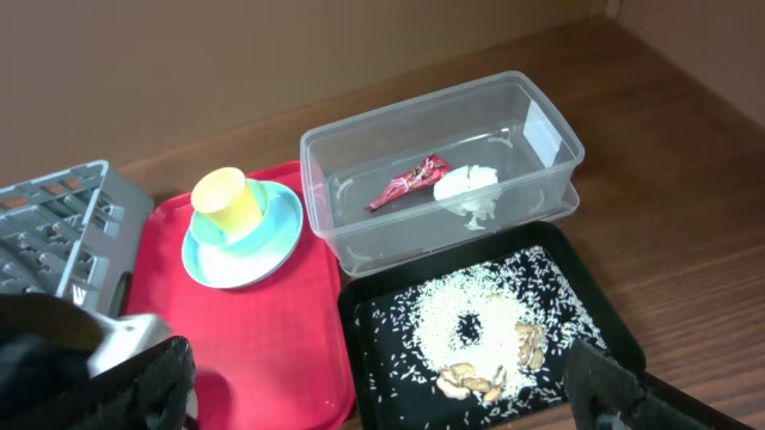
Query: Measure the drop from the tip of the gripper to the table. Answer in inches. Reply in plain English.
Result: I'd estimate 13.4 in.
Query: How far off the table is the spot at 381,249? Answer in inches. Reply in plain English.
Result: It's 1.4 in up.
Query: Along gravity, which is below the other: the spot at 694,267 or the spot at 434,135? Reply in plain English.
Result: It's the spot at 694,267.
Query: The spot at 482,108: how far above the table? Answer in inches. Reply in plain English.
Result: Its height is 2.3 in.
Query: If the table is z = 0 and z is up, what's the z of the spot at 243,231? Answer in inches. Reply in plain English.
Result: Its height is 1.4 in.
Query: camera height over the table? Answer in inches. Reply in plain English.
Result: It's 17.1 in up.
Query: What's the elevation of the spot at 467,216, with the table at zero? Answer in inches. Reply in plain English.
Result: Its height is 2.1 in.
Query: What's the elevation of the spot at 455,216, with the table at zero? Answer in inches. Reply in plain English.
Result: Its height is 2.3 in.
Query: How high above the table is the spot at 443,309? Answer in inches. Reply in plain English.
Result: It's 0.0 in up.
